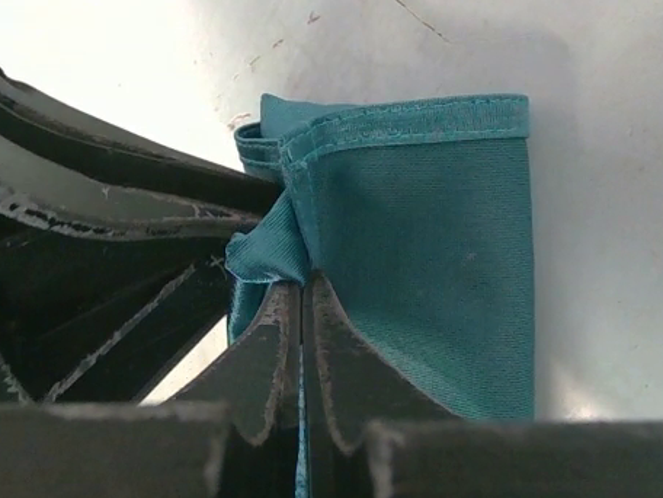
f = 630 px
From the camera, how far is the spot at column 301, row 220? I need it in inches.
5.5 in.
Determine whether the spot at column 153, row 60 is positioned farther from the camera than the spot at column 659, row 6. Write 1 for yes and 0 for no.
1
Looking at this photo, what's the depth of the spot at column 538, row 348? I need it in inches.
5.8 in.
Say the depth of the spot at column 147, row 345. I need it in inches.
6.0 in.
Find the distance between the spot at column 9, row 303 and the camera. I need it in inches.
4.9 in.
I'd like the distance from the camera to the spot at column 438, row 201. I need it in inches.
5.5 in.
